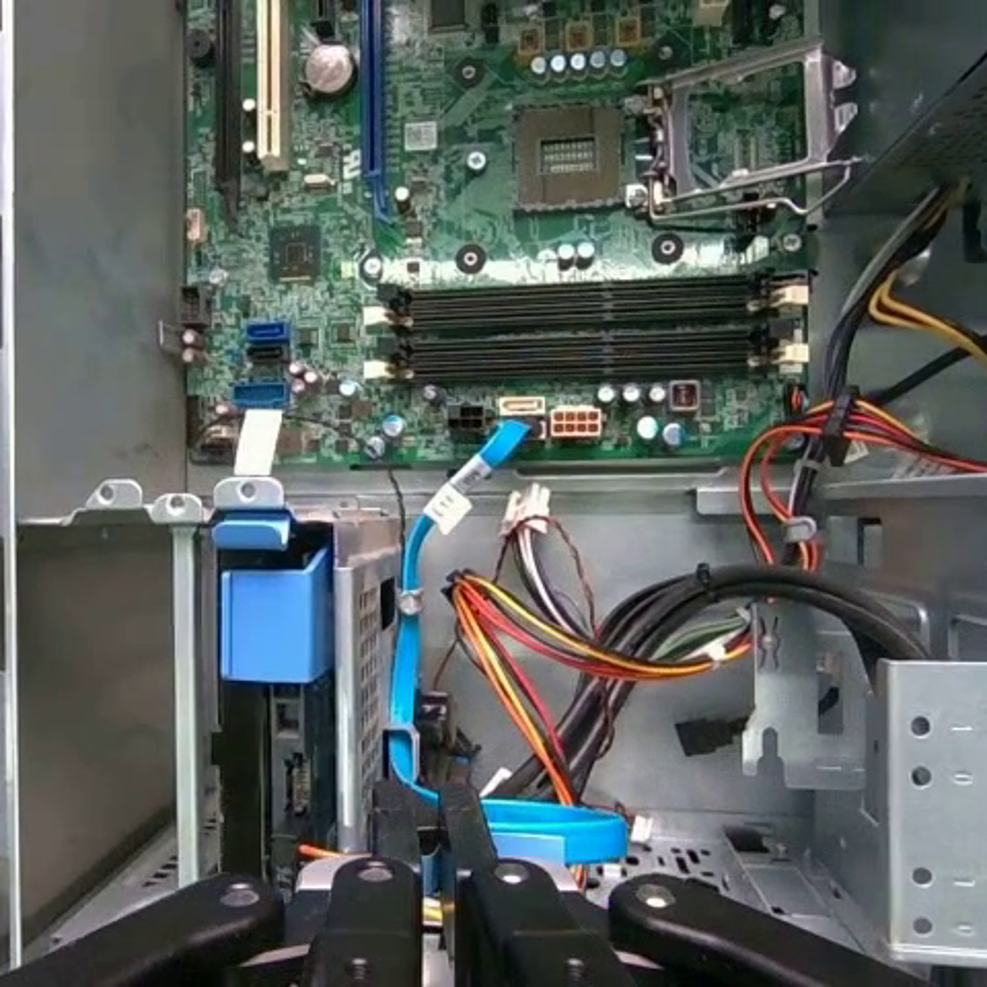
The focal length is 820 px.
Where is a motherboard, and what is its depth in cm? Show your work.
Location: (447, 235)
Edge pixels: (186, 233), (809, 233)
Apparent size = 809 − 186 = 623 px
Physical size ≈ 24.5 cm
Depth = focal length × physical size / apparent size = 820 × 24.5 / 623 = 32.2 cm
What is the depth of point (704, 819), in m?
0.323
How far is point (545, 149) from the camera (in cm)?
31.8
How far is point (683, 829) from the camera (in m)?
0.322
